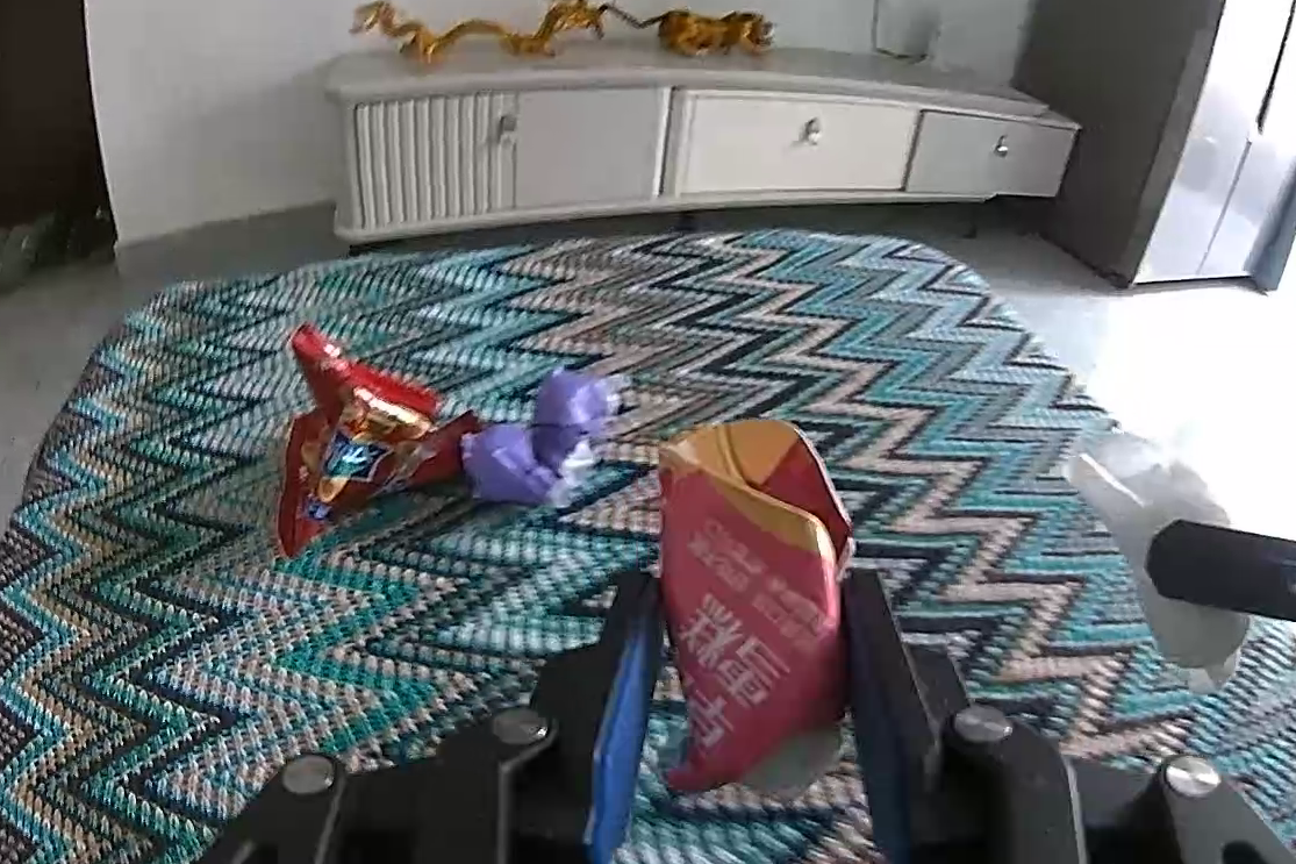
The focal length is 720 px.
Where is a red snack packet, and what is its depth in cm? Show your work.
Position in the image: (758, 530)
Edge pixels: (665, 605), (838, 605)
Size in pixels = 838 - 665 = 173 px
Actual size ≈ 2.7 cm
Depth = focal length · actual size / size in pixels = 720 · 2.7 / 173 = 11.2 cm
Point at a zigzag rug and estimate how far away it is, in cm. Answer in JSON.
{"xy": [228, 640], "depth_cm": 19.2}
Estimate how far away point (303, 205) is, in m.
1.270
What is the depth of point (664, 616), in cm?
11.4
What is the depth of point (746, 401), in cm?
34.2
